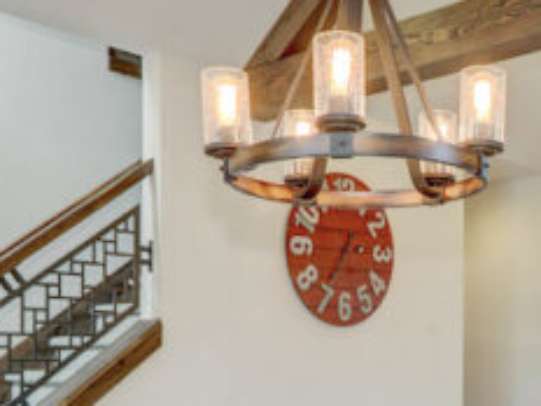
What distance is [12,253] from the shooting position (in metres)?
4.37

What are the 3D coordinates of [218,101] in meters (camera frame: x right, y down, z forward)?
(-0.12, -0.27, 2.51)

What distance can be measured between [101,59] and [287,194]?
408 centimetres

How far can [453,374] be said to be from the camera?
5921mm

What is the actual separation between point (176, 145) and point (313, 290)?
115 cm

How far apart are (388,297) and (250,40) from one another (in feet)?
5.95

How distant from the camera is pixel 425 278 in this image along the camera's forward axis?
5.83 meters

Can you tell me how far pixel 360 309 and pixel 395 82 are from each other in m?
3.17

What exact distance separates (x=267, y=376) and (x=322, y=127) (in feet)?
10.1

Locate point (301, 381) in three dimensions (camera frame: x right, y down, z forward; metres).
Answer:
(0.19, 1.03, 5.11)

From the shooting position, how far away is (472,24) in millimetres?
4018

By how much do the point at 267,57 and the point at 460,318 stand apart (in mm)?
2275

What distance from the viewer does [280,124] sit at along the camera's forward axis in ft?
8.63

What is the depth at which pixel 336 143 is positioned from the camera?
6.96 feet

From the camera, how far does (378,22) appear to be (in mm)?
2559

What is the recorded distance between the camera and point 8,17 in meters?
4.56

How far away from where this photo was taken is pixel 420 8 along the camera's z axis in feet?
17.8

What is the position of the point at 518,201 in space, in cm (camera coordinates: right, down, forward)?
(211, -2, 726)
